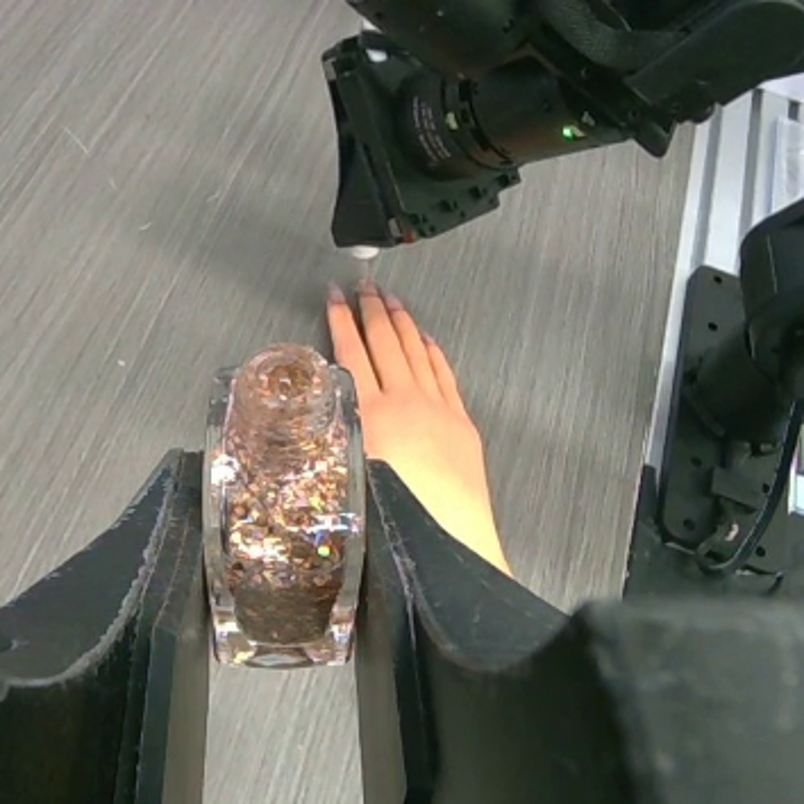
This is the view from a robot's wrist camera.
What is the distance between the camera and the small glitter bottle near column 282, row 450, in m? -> about 0.110 metres
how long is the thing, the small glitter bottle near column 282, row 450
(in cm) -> about 4.4 centimetres
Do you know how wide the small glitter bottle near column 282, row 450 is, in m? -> about 0.019 metres
